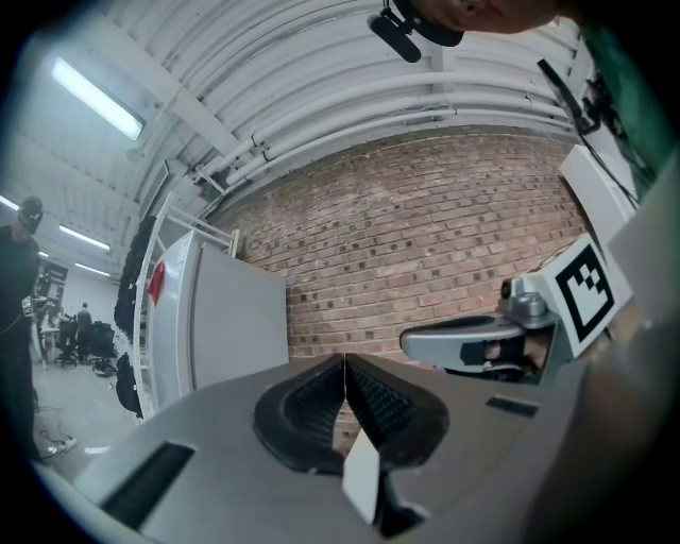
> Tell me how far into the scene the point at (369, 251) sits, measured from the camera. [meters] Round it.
0.85 m.
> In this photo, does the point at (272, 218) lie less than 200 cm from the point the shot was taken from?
Yes.
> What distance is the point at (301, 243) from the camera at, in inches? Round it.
40 in.
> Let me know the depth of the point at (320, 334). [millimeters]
819 mm.
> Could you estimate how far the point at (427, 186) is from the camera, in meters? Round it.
0.84 m.
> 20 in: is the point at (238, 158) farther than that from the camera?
Yes.
